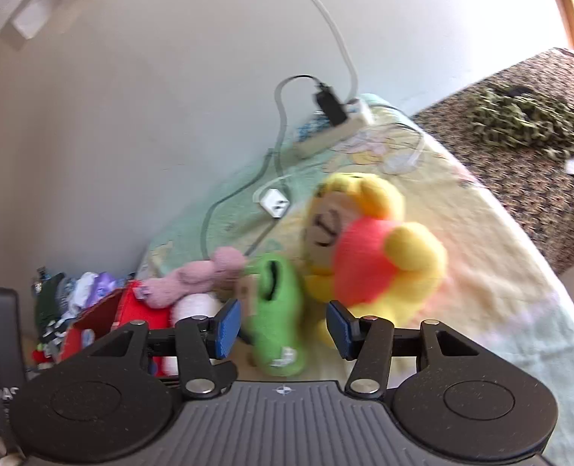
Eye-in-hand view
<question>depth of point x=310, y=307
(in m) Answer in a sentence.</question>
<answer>Measured from the camera, point x=310, y=307 is 0.296 meters away.</answer>
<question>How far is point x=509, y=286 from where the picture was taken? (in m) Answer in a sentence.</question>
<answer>The distance between the lens and point x=509, y=286 is 0.180 meters.</answer>
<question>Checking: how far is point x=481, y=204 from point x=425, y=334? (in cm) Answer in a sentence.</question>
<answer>Point x=425, y=334 lies at a distance from point x=481, y=204 of about 24.1 centimeters.</answer>
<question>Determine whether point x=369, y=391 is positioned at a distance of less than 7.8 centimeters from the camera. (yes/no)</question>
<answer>yes</answer>
